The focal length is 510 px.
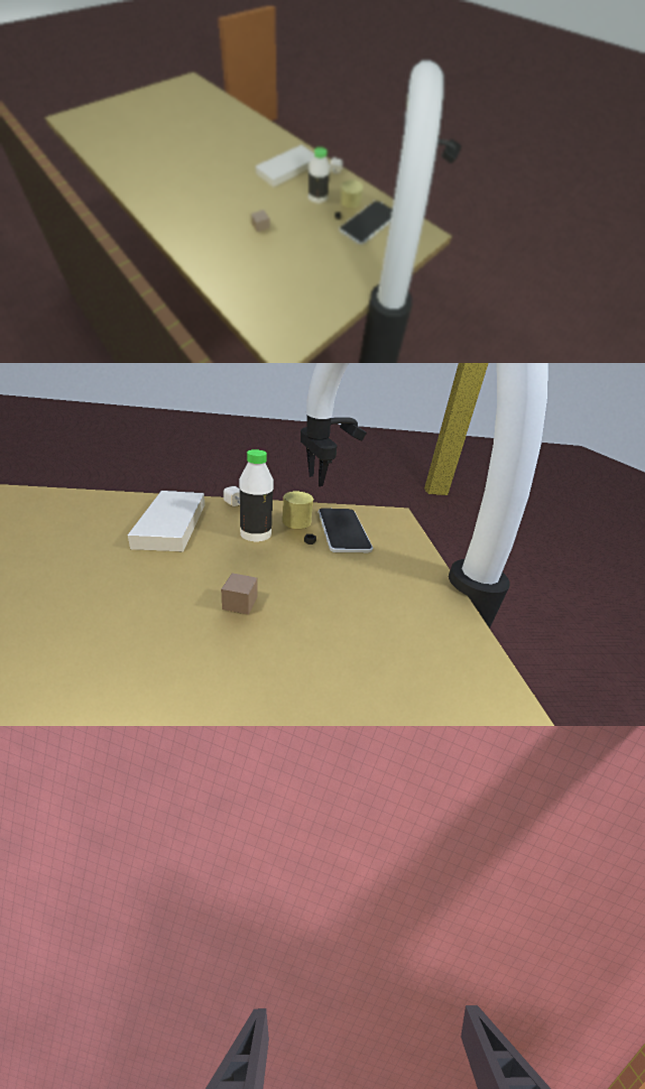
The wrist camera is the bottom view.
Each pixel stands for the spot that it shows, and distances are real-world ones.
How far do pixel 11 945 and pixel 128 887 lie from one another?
0.309 metres

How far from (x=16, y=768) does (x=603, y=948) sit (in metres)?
1.153

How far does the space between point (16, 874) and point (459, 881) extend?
868mm

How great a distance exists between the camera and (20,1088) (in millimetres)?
1239

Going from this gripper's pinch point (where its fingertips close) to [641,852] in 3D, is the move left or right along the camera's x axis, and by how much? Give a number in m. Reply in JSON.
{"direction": "right", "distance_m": 0.558}

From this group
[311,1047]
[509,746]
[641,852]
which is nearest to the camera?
[509,746]

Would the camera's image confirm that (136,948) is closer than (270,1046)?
Yes

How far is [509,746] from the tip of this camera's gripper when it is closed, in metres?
0.836

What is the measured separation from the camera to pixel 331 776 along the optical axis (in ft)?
2.922

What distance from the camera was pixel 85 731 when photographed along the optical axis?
2.915 ft

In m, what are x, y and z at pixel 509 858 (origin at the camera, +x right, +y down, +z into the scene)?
(0.341, -0.091, 0.926)

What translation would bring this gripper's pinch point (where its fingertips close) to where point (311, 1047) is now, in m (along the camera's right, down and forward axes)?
(-0.037, 0.281, 0.997)

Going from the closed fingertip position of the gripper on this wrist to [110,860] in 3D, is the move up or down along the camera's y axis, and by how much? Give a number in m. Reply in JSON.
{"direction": "up", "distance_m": 0.120}

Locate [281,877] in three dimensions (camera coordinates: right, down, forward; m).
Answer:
(-0.078, -0.057, 0.972)

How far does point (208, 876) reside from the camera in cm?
98.1

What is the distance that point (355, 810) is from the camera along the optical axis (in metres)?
0.911

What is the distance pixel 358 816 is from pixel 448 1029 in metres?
0.499

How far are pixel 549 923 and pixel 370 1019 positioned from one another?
0.407 meters

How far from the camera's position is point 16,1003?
1.136m

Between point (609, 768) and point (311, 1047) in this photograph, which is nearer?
point (609, 768)

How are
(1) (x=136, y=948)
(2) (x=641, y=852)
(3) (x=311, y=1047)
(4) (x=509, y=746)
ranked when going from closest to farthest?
(4) (x=509, y=746)
(2) (x=641, y=852)
(1) (x=136, y=948)
(3) (x=311, y=1047)

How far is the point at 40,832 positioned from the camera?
970 mm

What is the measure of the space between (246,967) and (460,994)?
0.448m

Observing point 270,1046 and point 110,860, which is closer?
point 110,860

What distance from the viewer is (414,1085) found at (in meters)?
1.149

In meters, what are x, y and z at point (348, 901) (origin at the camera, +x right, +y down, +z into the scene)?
(0.050, -0.013, 0.982)

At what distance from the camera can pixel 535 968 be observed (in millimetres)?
1012
